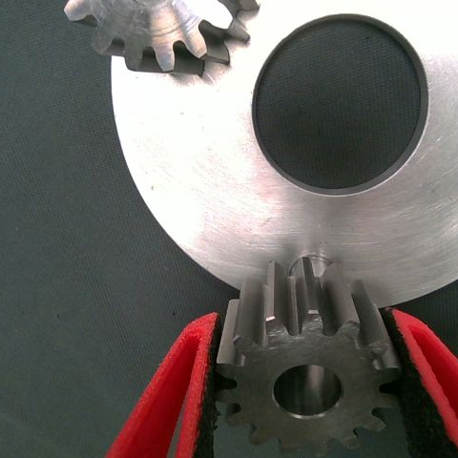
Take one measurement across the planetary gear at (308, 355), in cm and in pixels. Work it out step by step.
True size: about 3.9 cm
Edges: (219, 348), (398, 362)
Size in the image = sqrt((398 - 219)^2 + (362 - 348)^2) = 180 px
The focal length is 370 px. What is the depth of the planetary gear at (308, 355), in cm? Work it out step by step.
Depth = focal length * true size / size in the image = 370 * 3.9 / 180 = 8.0 cm
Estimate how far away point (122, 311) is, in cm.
14.9
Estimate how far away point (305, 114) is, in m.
0.113
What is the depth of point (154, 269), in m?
0.139
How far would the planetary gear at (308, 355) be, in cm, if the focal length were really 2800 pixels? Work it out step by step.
Depth = focal length * true size / size in the image = 2800 * 3.9 / 180 = 60.7 cm
